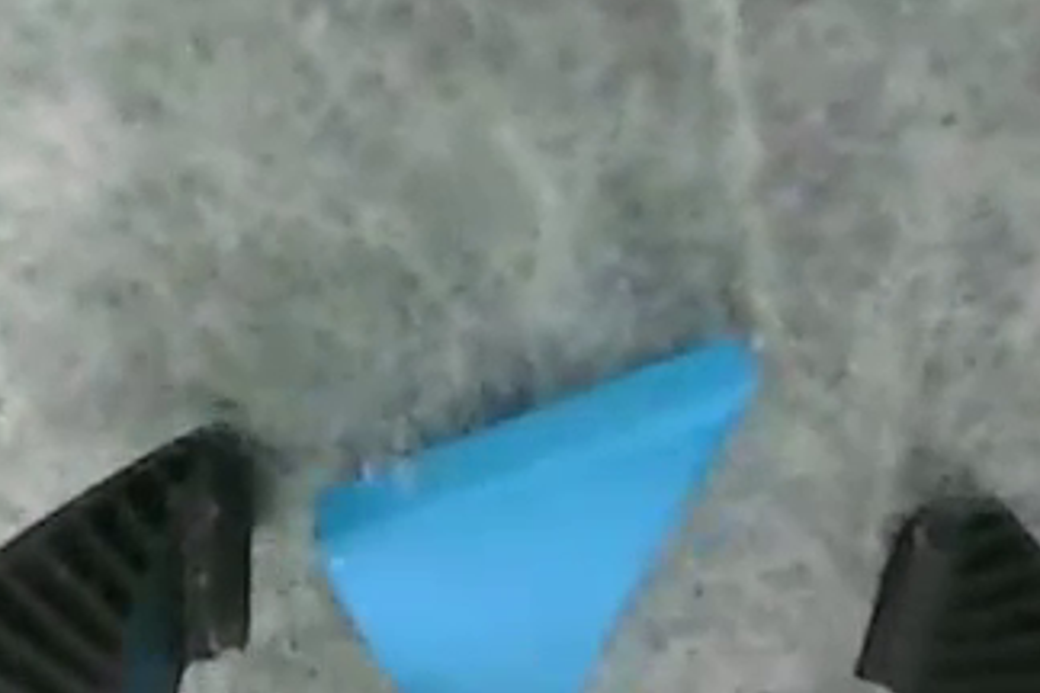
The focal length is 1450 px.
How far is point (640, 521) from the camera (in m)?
0.110
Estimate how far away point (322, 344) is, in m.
0.113
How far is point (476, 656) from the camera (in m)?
0.115
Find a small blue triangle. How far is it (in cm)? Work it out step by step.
Pixel: (528, 540)
Edges: (400, 461), (630, 595)
Size in the image = sqrt((630 - 400)^2 + (595 - 461)^2) = 266 px
Real size ≈ 2.0 cm
Depth = focal length * real size / size in the image = 1450 * 2.0 / 266 = 10.9 cm
